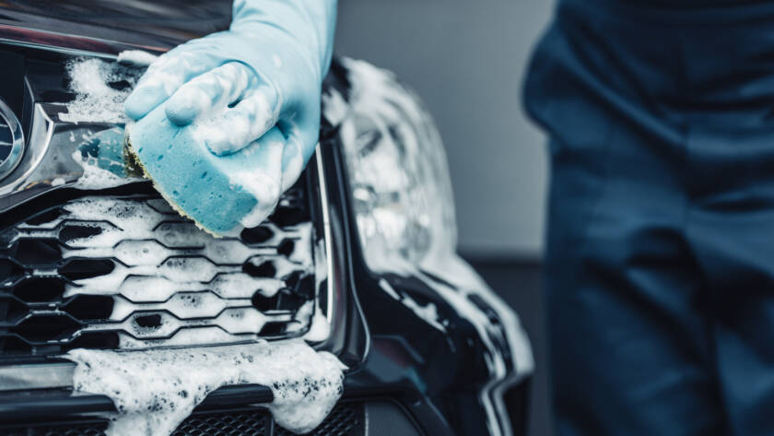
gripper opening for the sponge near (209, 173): 10.3 cm
